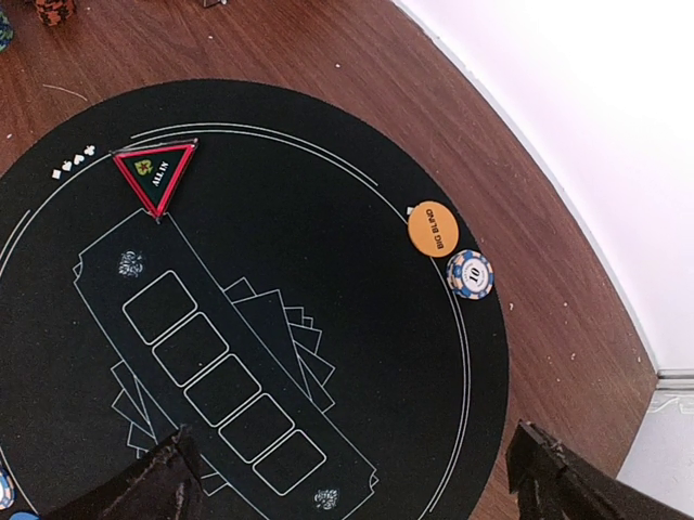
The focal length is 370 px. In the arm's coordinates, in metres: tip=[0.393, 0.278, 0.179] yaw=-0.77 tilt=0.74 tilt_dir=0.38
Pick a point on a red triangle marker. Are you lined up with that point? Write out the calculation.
Red triangle marker: at (153, 168)
Spot straight below the gripper: (276, 391)
Gap right in the picture ~ -0.100 m
Gap up in the picture ~ 0.154 m
Picture right, in the arm's axes = (cos(yaw), sin(yaw)) = (cos(-0.77), sin(-0.77)) = (0.718, -0.696)
Picture up, in the arm's axes = (-sin(yaw), cos(yaw)) = (0.696, 0.718)
Move = gap right * picture right + gap up * picture up = -0.100 * (0.718, -0.696) + 0.154 * (0.696, 0.718) = (0.035, 0.180) m
Target = tip + move = (0.393, 0.278) + (0.035, 0.180) = (0.428, 0.458) m
Length of the move = sqrt(0.035**2 + 0.180**2) = 0.183 m
Lined up (within 0.02 m)? 0.183 >= 0.02, so no
